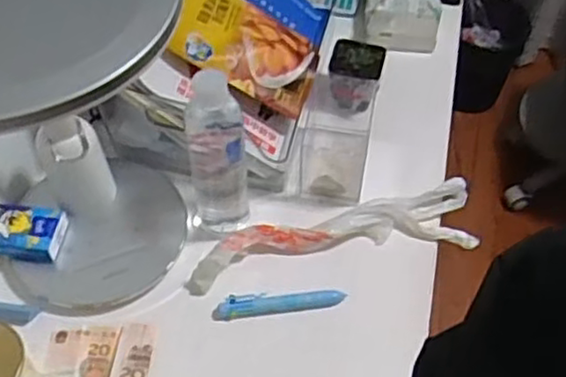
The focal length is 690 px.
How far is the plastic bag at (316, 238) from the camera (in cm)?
79.9
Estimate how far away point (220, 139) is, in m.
0.695
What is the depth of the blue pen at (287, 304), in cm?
75.8
